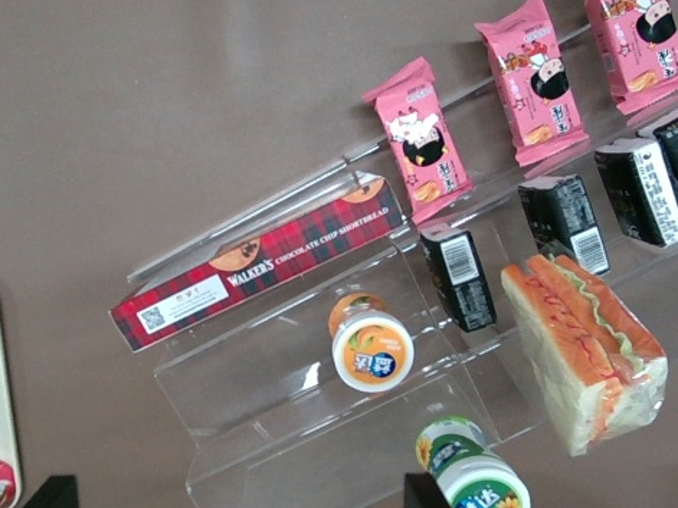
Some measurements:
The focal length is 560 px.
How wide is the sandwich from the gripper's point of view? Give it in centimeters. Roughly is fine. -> 6
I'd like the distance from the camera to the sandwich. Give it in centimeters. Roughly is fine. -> 30
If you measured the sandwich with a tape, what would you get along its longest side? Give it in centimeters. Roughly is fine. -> 12
